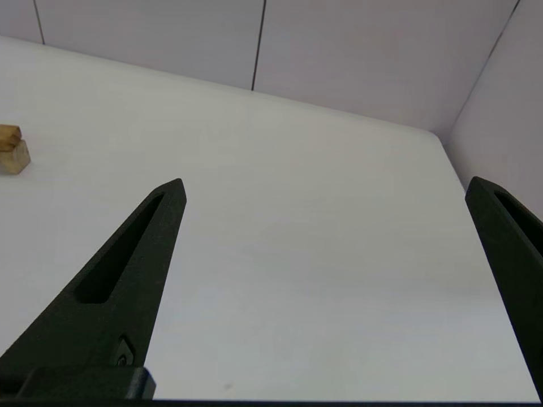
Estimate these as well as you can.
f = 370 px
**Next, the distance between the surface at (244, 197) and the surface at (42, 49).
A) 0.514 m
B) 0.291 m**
A) 0.514 m

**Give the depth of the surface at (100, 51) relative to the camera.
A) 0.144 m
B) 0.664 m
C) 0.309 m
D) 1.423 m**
B) 0.664 m

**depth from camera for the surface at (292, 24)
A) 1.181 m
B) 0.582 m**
B) 0.582 m

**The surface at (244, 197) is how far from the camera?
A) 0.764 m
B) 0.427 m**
B) 0.427 m

